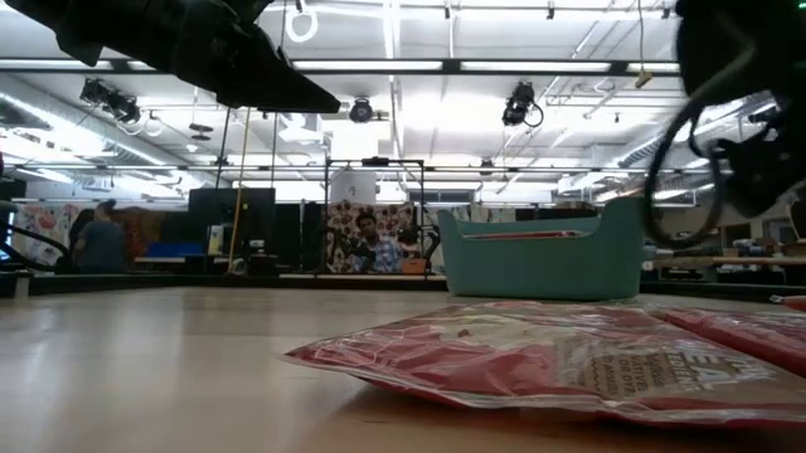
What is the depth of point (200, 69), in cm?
25.9
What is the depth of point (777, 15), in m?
0.211
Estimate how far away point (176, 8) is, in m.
0.316
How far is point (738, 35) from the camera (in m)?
0.226
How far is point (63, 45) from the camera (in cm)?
31.5
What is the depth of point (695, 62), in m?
0.247
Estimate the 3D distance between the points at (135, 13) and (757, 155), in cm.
44.4
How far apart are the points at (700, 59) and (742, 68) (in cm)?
2.3
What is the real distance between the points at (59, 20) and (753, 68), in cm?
47.4
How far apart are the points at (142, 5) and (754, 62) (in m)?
0.406
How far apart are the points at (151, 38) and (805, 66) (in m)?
0.441
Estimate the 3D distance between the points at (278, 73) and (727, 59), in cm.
29.9
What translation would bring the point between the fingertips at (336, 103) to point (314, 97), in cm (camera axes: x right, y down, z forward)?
-1.5, 0.1, -2.1
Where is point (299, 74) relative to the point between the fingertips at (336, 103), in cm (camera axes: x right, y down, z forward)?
-2.5, -1.4, -2.9
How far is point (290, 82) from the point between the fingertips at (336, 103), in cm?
4.4
